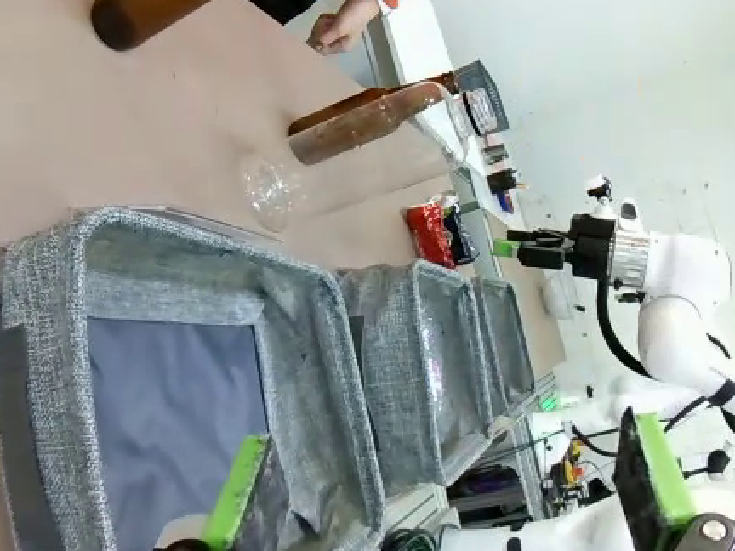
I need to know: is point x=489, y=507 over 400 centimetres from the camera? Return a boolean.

false

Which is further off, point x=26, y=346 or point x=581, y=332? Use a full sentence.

Comparing how far point x=26, y=346 and point x=581, y=332 are from the camera, the farther is point x=581, y=332.

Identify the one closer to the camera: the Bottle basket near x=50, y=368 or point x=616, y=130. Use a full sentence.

Measured from the camera, the closer of the Bottle basket near x=50, y=368 and point x=616, y=130 is the Bottle basket near x=50, y=368.

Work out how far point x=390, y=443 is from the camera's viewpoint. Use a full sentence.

From the look of it, point x=390, y=443 is 55 centimetres from the camera.

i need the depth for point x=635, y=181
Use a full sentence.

The range from the camera to point x=635, y=181 is 316 centimetres.

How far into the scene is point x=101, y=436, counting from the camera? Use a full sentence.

Relative to the camera, point x=101, y=436 sits at a depth of 32 centimetres.

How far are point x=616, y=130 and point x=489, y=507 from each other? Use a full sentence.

distance from point x=616, y=130 to point x=489, y=507 is roughly 215 centimetres

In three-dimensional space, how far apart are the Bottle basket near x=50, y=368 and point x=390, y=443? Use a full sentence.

The 3D distance between the Bottle basket near x=50, y=368 and point x=390, y=443 comes to 36 centimetres.

